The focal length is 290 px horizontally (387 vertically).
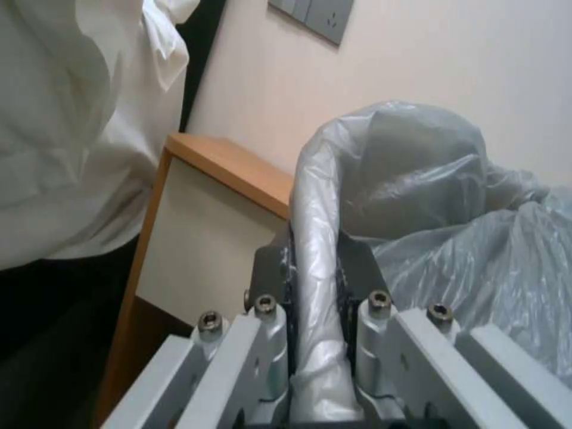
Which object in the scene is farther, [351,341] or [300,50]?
[300,50]

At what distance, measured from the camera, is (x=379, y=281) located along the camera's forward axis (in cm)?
10.6

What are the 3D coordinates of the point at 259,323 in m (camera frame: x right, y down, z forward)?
(-0.008, 0.024, 0.087)

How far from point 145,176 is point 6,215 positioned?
238 millimetres

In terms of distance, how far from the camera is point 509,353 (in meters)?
0.073

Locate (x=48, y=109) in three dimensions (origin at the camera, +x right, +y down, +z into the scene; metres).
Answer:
(-0.148, -0.052, 0.177)

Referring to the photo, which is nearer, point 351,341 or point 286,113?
point 351,341

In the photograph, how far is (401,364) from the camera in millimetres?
82

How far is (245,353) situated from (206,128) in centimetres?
62.5

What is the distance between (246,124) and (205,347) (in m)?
0.593

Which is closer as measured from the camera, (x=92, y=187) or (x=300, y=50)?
(x=92, y=187)

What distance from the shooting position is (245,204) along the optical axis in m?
0.354

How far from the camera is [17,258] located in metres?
0.252

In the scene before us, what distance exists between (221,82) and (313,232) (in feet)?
1.905

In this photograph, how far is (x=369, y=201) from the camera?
17.8 centimetres

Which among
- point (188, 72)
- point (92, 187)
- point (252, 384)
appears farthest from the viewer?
point (188, 72)

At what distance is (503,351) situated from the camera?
0.241 feet

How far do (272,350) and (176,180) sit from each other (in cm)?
29.4

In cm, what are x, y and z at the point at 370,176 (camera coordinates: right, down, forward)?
(5.2, -1.9, 17.4)

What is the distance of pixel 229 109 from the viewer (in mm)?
643

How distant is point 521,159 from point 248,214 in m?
0.675

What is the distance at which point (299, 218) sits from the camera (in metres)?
0.128

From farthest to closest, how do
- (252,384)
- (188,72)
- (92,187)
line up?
(188,72), (92,187), (252,384)
